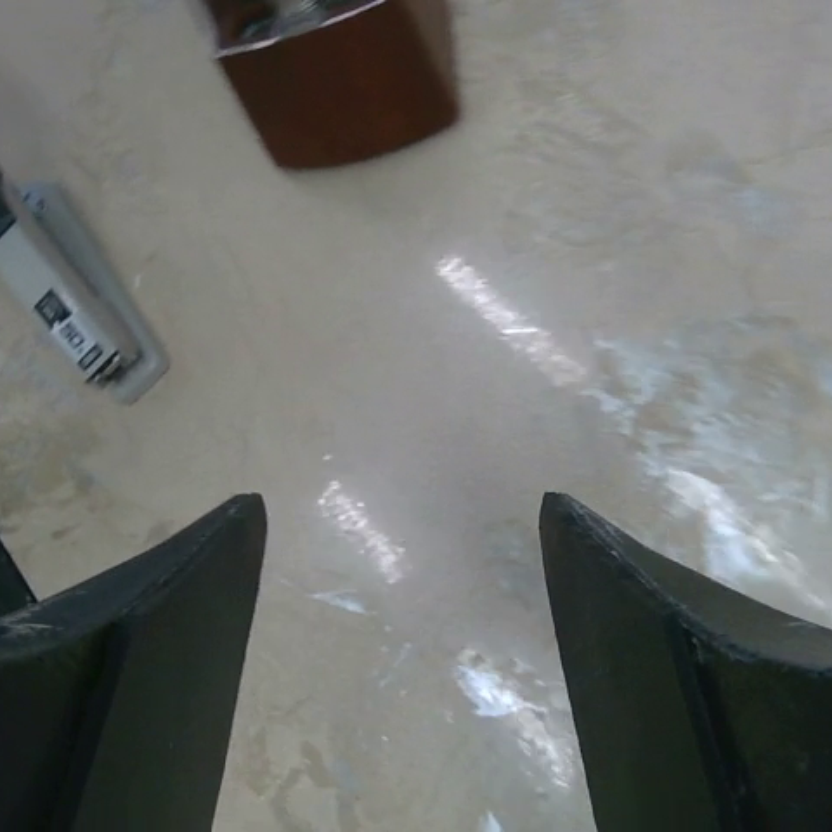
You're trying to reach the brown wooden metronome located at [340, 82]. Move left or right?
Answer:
The brown wooden metronome located at [340, 82] lies to the gripper's left.
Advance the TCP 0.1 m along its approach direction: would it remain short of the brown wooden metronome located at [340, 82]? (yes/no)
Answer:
yes
